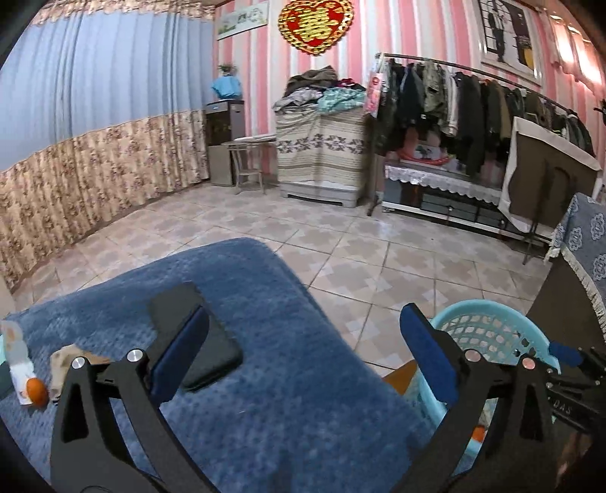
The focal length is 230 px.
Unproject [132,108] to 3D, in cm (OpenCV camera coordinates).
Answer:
(-174.6, -135.9, 162.4)

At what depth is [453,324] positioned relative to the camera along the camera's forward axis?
0.288 m

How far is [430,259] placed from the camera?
4.224 ft

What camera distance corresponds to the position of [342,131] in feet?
5.569

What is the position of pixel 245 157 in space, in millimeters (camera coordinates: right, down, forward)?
(-648, -947, 2489)

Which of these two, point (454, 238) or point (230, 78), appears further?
point (230, 78)

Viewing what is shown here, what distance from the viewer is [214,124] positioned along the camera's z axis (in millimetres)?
2406

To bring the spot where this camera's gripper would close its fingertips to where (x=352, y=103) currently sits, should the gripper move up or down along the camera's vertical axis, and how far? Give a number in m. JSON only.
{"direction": "up", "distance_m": 1.091}

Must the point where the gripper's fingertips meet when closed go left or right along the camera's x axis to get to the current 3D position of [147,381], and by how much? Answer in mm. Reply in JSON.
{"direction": "left", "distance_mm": 51}

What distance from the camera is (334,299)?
1.026 meters

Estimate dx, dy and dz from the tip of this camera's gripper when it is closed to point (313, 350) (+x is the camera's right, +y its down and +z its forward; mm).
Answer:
(12, 86, 108)

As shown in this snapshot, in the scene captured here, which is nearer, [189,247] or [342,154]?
[189,247]

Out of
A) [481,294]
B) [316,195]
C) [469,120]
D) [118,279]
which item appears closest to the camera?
[118,279]

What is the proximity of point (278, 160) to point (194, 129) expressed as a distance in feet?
4.263

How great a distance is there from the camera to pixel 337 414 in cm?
17.3

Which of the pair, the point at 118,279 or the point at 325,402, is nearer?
the point at 325,402

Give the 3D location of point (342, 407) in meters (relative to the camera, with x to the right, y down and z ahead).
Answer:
(0.038, 0.158, 0.180)

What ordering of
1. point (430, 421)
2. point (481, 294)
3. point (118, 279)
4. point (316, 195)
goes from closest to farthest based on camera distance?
point (430, 421), point (118, 279), point (481, 294), point (316, 195)

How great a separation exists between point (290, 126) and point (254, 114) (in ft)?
2.993

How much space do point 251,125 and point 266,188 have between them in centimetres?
84.7

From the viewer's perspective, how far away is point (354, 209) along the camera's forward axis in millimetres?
1966

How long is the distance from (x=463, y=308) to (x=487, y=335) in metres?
0.098

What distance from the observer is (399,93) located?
1.346 metres

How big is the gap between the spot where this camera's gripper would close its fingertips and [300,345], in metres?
0.139

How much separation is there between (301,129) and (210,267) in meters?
1.776

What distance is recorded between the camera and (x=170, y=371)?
6.6 cm

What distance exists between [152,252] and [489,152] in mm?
2661
